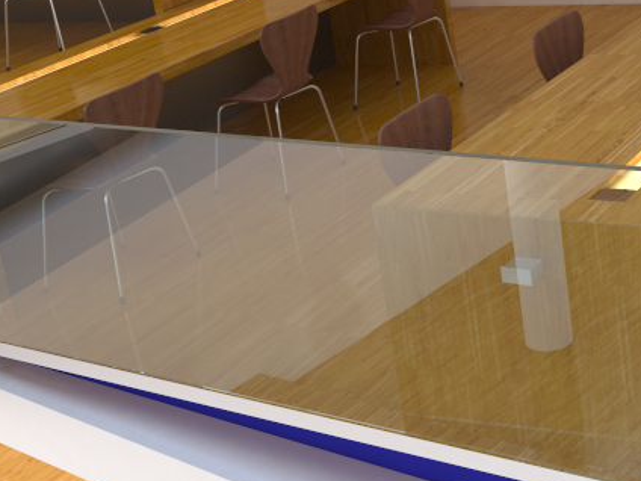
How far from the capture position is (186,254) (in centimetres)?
370

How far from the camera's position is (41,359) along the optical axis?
14.1ft

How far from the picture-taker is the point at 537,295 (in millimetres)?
3005

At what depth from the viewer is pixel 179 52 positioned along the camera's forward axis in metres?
5.28

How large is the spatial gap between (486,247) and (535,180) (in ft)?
0.76

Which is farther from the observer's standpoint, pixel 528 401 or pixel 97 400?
pixel 97 400

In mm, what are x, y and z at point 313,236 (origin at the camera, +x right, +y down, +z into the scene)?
(-16, -11, 3371)

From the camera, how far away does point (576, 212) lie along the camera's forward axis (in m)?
2.85

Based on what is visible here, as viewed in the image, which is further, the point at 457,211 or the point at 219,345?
the point at 219,345

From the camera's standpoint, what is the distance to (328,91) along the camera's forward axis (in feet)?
22.2

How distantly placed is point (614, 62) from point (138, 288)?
5.32 ft

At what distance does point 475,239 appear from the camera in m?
3.05

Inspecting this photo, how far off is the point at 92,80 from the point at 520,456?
2.51 metres

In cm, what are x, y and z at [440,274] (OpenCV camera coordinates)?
(28, 8, 316)

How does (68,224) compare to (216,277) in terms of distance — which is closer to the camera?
(216,277)

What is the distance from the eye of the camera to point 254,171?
341 cm

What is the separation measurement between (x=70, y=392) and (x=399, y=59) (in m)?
3.27

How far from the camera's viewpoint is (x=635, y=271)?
2.82 metres

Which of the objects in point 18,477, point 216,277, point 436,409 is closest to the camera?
point 436,409

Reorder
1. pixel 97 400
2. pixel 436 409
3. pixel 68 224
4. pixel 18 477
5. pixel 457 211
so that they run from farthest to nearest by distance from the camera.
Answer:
pixel 18 477
pixel 97 400
pixel 68 224
pixel 436 409
pixel 457 211

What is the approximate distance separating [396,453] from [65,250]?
114cm

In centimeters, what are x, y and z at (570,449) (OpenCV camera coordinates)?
(58, 48, 312)

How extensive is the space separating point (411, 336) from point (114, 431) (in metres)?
1.25
